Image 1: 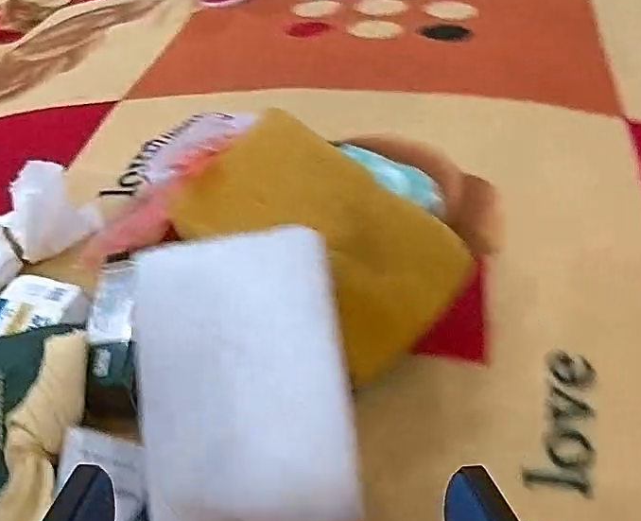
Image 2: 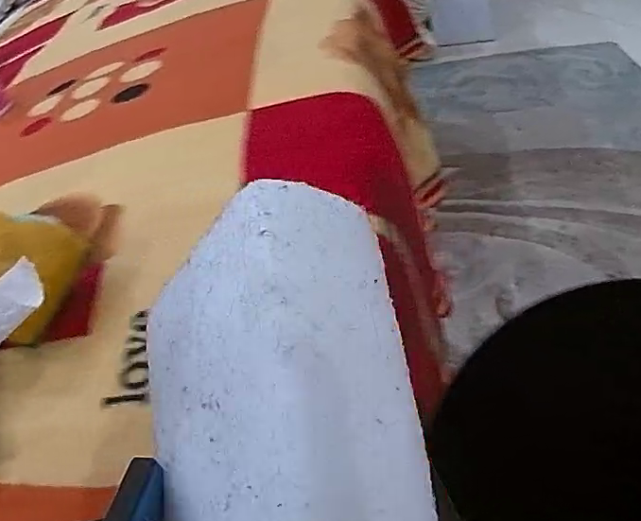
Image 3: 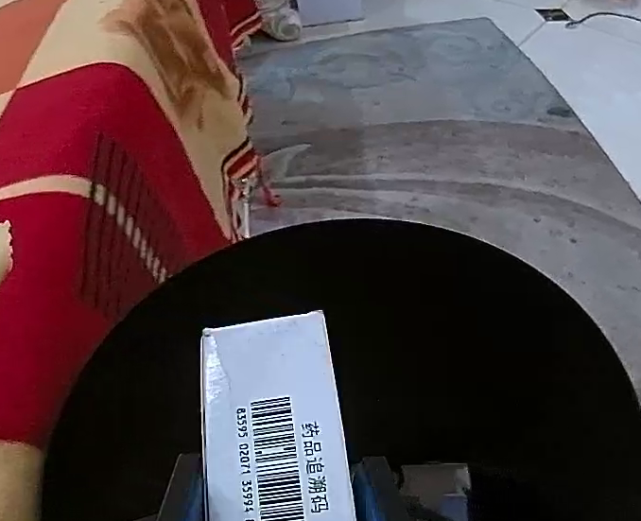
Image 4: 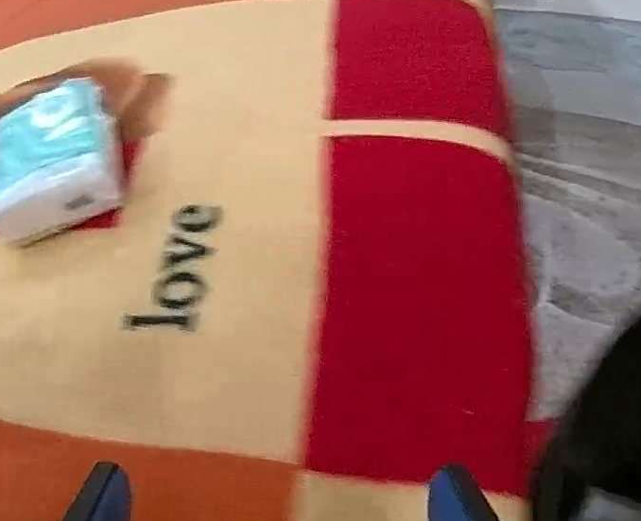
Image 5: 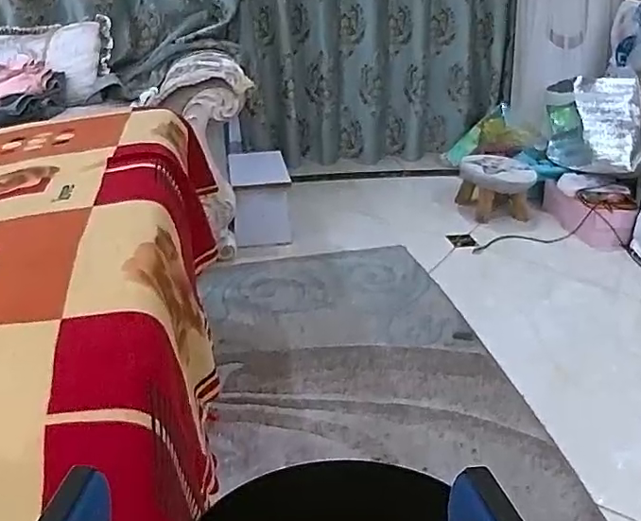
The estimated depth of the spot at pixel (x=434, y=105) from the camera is 2.352 m.
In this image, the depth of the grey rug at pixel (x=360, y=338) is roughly 1.276 m.
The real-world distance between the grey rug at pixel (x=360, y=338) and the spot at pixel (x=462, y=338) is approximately 0.232 m.
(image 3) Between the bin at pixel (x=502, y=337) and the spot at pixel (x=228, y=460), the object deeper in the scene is the bin at pixel (x=502, y=337).
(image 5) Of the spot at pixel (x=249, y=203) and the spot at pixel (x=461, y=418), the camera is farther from the spot at pixel (x=249, y=203).
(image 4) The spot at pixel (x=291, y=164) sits 0.221 m from the camera.
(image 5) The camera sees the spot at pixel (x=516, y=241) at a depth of 1.741 m.
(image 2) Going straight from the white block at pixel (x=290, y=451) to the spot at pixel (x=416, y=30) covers 0.853 m.
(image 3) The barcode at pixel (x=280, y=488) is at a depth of 0.100 m.
